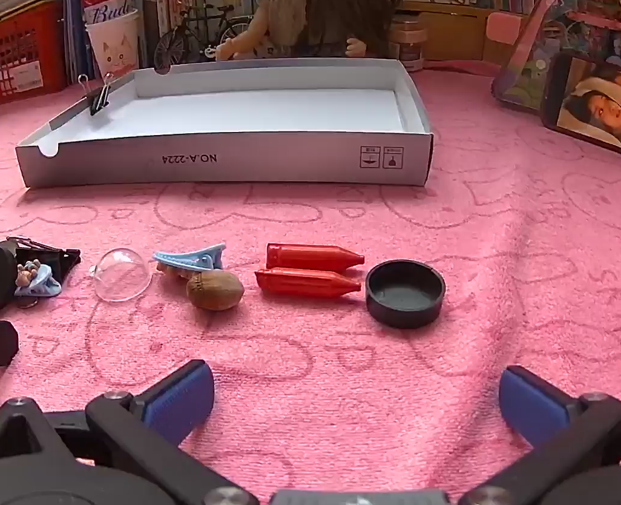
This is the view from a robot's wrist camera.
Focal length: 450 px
The picture puts the walnut seen at [214, 289] at a depth of 19 cm.
Between the shallow white box seen at [226, 166] and the binder clip seen at [99, 99], the distance is 22 cm.
The surface at [486, 141] sits 35 cm from the camera.
Along the camera's viewing axis, the binder clip seen at [99, 99] is 39 cm out.
In this photo, of the black cap seen at [405, 293] and the surface at [451, 419], the more distant one is the black cap seen at [405, 293].
The shallow white box seen at [226, 166] has a depth from the camera of 28 cm.
The surface at [401, 74] has a depth from the camera of 42 cm.
